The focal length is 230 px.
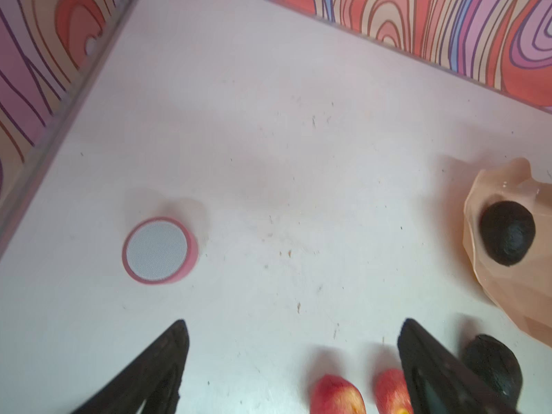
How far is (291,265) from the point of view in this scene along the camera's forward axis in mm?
307

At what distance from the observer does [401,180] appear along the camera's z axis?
0.367m

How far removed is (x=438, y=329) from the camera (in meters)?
0.314

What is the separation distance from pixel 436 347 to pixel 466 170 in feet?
1.464

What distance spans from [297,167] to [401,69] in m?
0.303

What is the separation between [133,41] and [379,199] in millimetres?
430

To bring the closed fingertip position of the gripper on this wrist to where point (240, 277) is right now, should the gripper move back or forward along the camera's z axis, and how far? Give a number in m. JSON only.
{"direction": "forward", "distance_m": 0.200}

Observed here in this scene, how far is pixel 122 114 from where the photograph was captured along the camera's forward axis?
1.063 ft

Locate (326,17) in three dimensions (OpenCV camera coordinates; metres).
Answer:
(0.103, -0.357, 0.454)

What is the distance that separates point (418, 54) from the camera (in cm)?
47.1

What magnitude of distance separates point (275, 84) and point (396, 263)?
322 millimetres

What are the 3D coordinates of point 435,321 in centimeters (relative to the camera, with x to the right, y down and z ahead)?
(22.8, 15.3, 31.6)

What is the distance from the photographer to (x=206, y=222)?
0.305 metres

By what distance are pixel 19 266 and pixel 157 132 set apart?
0.652 feet

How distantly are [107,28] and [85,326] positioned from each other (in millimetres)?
434

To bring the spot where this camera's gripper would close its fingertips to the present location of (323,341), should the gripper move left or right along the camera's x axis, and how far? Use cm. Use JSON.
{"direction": "right", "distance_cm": 5.4}

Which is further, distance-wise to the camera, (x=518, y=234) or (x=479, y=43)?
(x=479, y=43)

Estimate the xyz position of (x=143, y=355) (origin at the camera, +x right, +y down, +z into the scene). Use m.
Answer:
(-0.041, 0.044, 0.077)

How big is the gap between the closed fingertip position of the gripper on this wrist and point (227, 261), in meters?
0.213

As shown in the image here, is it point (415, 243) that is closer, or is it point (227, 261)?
point (227, 261)

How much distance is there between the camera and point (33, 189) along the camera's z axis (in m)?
0.288

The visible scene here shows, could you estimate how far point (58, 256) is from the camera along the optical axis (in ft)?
0.894

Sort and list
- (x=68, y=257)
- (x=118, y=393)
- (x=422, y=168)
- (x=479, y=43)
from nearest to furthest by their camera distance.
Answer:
(x=118, y=393), (x=68, y=257), (x=422, y=168), (x=479, y=43)

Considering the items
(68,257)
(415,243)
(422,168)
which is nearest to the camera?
(68,257)

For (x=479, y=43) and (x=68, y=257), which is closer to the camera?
(x=68, y=257)

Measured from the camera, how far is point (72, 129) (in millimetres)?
309

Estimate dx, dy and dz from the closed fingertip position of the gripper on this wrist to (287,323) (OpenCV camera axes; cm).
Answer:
(1.0, 8.5, 19.4)
